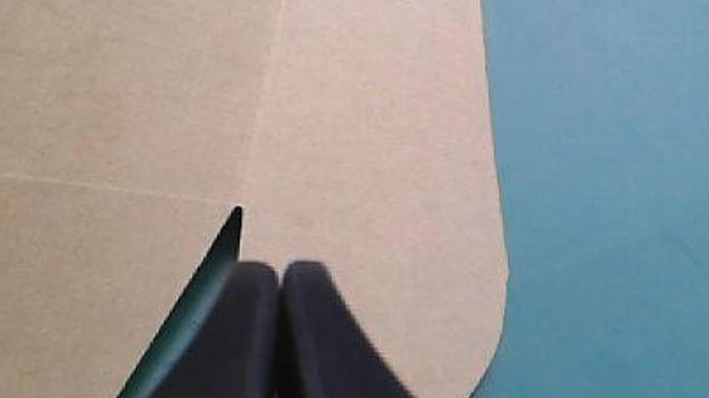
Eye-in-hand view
**Question:** Relative to where the hand is now, is the box at (113, 30) left or right? Reply in plain English.
**Answer:** For the box at (113, 30), it's left.

**Question:** Tell me the along-axis distance from the gripper's tips to the box at (113, 30). I need it in mm. Reply in plain English.
**Answer:** That'd be 283 millimeters.

